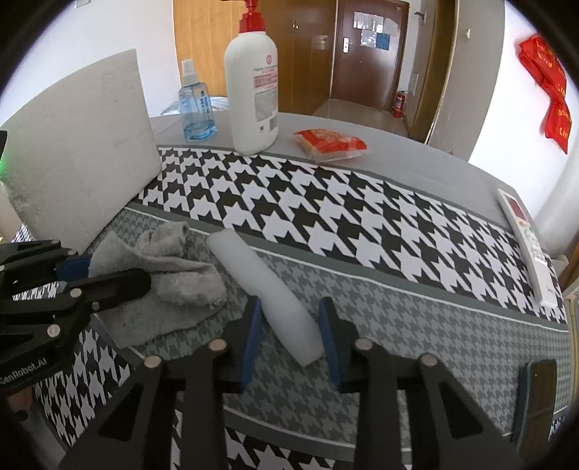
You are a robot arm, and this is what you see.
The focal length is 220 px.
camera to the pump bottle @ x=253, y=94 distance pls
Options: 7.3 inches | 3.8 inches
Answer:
7.3 inches
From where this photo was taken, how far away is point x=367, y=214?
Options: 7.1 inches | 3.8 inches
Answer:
7.1 inches
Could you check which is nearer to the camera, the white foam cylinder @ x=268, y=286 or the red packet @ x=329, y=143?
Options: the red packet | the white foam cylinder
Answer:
the white foam cylinder
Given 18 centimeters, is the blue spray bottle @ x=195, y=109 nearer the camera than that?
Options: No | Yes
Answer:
No
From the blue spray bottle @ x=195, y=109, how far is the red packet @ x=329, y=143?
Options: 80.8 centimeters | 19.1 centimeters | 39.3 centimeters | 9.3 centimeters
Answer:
19.1 centimeters
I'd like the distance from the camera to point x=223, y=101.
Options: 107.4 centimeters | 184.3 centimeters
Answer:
107.4 centimeters
